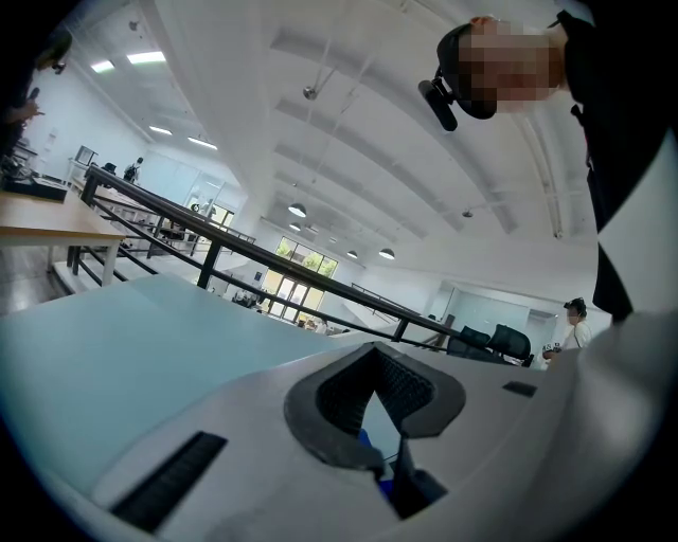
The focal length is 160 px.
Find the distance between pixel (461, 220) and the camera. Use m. Approximately 3.57 metres.
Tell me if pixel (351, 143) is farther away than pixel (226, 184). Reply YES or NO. NO.
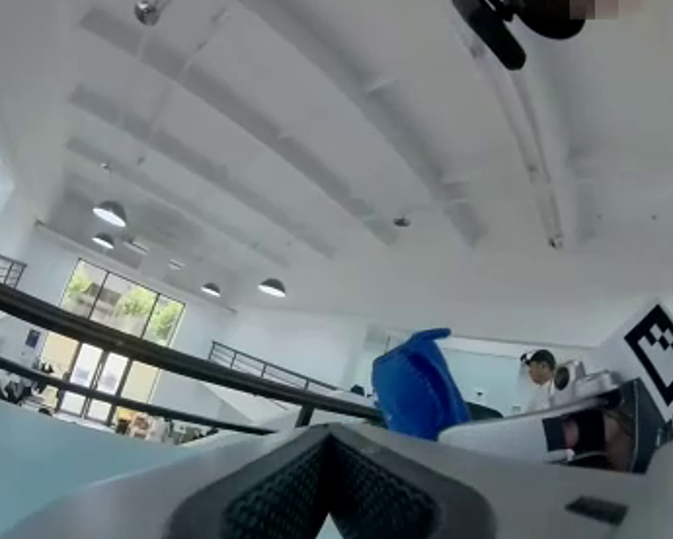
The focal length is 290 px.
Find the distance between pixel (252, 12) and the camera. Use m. Approximately 1.97 metres.
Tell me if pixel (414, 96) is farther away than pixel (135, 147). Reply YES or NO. NO.
